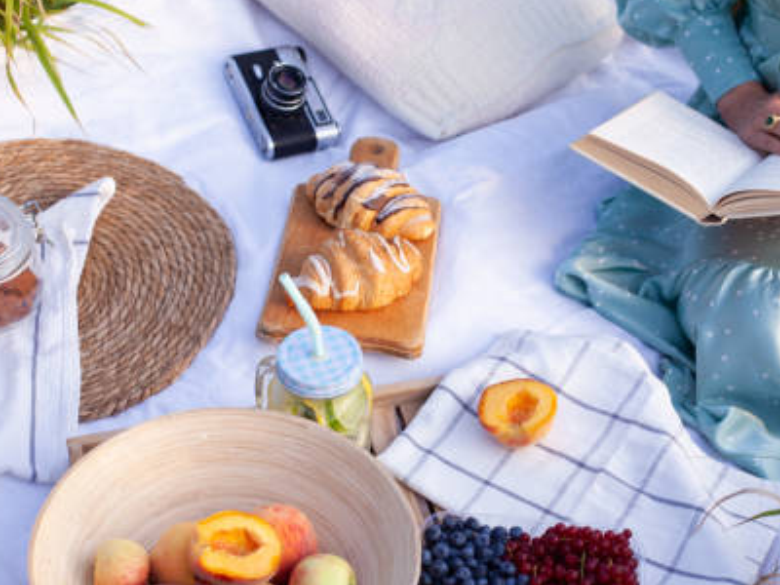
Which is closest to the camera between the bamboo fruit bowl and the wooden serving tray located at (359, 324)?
I'd say the bamboo fruit bowl.

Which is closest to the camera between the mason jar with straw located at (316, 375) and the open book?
I'd say the mason jar with straw.

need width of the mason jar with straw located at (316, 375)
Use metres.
0.09 meters wide.

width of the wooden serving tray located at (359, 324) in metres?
I'd put it at 0.16 meters.

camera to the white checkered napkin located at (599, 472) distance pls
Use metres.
It's about 1.52 meters away.

